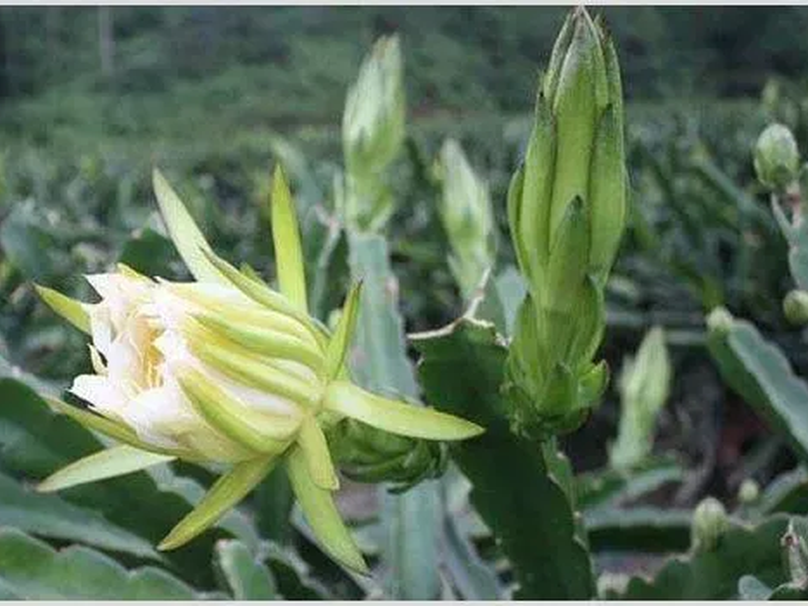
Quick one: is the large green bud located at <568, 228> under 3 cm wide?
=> No.
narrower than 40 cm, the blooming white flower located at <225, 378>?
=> Yes.
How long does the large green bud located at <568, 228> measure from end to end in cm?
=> About 24 cm.
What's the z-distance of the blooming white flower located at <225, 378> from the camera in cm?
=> About 116 cm.
